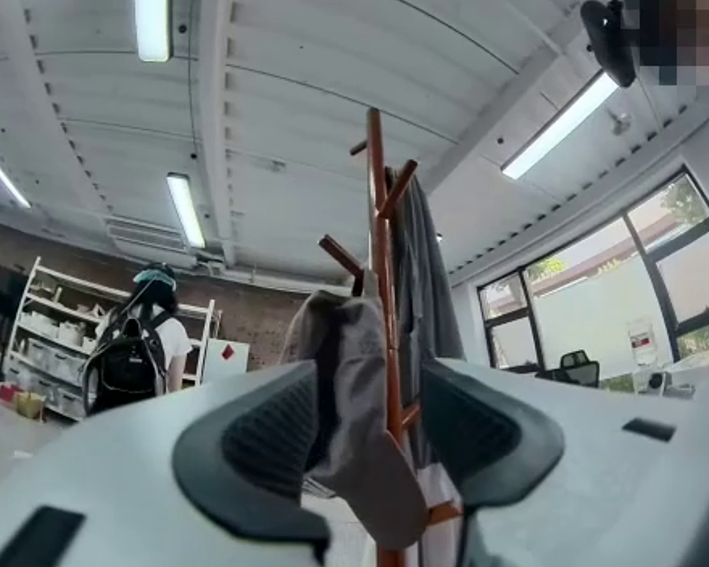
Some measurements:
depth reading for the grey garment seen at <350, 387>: 0.22m
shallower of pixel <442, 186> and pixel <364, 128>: pixel <364, 128>
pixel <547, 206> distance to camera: 2.48m
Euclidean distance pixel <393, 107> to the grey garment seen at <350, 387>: 1.89m
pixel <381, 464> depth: 0.19m
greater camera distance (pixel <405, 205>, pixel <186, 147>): pixel <186, 147>
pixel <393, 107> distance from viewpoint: 1.48m
